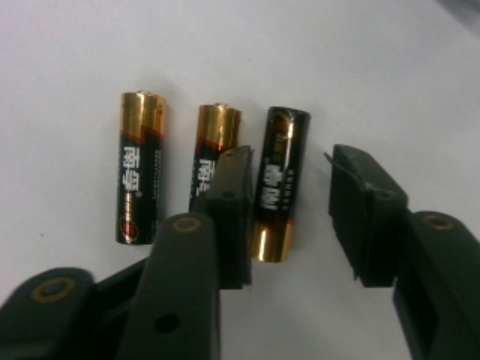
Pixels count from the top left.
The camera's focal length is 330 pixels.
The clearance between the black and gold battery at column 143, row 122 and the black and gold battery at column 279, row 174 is 31 millimetres.
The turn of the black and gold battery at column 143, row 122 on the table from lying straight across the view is 87°.
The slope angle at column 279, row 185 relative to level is 4°.
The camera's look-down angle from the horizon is 82°.
